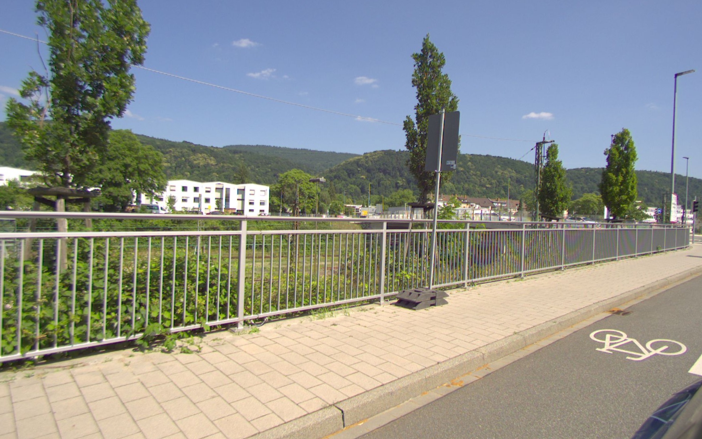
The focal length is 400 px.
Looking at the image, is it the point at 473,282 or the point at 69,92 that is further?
the point at 473,282

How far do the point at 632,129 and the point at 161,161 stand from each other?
252ft

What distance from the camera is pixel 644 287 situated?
8794mm

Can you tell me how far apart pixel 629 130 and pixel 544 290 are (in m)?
15.0

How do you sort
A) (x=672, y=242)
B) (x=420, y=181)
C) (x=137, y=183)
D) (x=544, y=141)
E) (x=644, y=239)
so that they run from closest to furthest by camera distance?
(x=420, y=181), (x=644, y=239), (x=672, y=242), (x=544, y=141), (x=137, y=183)

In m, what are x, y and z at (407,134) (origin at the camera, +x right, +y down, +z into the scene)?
(1.34, -1.97, 9.65)

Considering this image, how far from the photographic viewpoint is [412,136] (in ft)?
30.5

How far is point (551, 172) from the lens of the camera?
14.0 meters

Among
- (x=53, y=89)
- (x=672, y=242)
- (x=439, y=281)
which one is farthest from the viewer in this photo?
(x=672, y=242)

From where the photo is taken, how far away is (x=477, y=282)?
8288mm

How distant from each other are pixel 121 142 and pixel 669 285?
8131 cm

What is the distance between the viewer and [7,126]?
14.6 feet

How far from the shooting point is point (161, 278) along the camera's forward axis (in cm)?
465

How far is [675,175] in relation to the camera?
21748mm

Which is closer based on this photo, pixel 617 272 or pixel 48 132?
pixel 48 132

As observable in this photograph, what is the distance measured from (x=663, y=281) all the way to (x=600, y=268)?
1.88 metres

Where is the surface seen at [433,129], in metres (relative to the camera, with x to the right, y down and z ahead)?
(1.35, -1.42, 6.60)

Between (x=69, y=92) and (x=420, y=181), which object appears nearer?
(x=69, y=92)

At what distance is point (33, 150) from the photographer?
439cm

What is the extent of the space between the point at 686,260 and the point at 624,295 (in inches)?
401

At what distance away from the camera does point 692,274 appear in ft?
39.4

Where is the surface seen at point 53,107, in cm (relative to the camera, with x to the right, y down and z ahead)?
(-340, -123, 450)

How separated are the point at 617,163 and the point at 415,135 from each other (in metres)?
14.3
